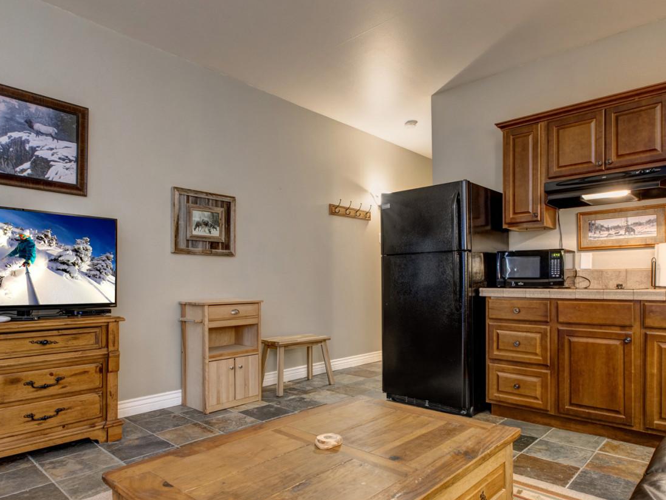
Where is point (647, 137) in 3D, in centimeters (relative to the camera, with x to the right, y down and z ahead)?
(203, -72, 287)

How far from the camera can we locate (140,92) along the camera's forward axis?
371 centimetres

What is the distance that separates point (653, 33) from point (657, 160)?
1.09 m

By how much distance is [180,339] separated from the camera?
150 inches

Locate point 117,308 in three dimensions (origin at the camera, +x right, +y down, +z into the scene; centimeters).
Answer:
(-162, 45, 345)

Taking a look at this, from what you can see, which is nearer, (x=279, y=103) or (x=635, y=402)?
(x=635, y=402)

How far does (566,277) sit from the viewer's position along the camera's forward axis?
3.42m

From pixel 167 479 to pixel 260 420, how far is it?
6.68 ft

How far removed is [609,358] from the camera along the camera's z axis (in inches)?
107

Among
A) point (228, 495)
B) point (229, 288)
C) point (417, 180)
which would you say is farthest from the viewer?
point (417, 180)

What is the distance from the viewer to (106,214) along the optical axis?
3452 mm

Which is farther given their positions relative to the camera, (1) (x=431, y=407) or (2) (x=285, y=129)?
(2) (x=285, y=129)

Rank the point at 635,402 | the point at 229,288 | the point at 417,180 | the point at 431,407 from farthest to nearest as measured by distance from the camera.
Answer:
the point at 417,180 > the point at 229,288 > the point at 431,407 > the point at 635,402

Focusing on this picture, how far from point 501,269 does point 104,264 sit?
292cm

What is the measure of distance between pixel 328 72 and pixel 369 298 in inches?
106

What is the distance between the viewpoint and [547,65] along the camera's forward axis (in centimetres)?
375

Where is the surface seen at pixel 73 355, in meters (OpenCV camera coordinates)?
(-1.56, 0.64, 2.75)

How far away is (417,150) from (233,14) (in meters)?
3.56

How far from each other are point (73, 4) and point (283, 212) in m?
2.30

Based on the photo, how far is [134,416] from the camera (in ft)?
11.2

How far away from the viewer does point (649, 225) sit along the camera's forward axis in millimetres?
3114

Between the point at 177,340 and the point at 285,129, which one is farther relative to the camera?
the point at 285,129

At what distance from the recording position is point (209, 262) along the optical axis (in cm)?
406
